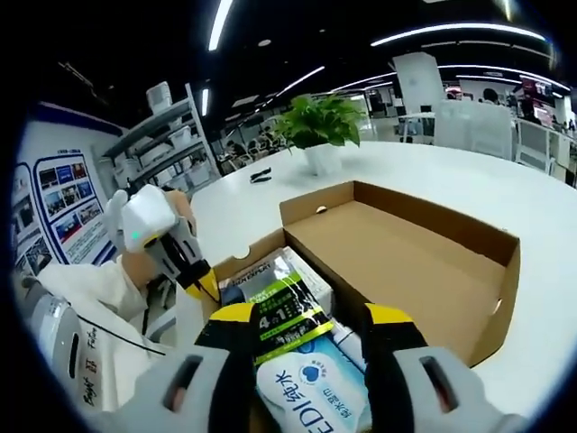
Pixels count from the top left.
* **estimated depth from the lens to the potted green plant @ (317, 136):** 64 cm
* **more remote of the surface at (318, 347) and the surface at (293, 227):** the surface at (293, 227)
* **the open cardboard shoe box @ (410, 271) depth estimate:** 16 cm
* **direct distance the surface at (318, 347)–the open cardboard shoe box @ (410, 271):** 12 cm
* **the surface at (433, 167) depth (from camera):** 55 cm
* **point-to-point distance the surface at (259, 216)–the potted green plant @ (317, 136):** 35 cm
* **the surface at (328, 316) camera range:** 21 cm
